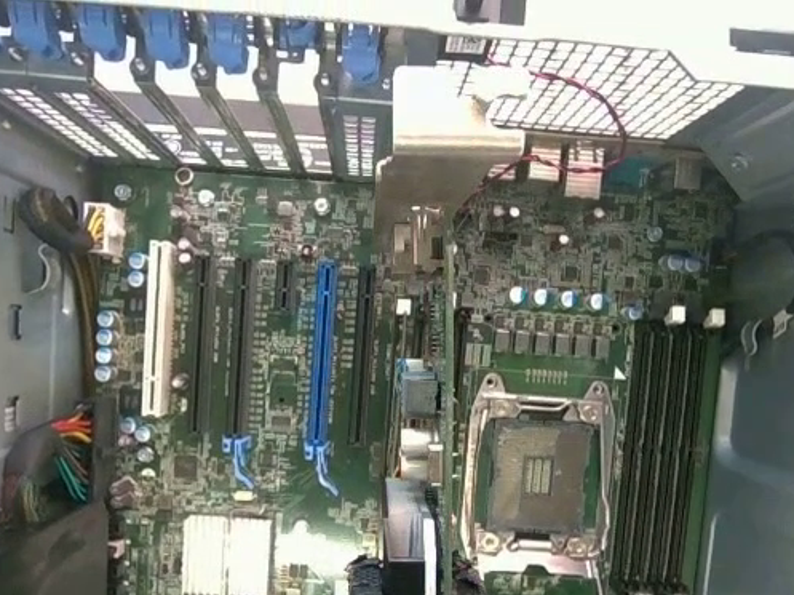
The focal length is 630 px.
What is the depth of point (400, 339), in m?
0.317
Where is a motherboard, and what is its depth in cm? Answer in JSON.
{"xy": [270, 344], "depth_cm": 32.1}
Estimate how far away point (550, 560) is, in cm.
32.2
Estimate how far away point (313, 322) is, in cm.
32.0
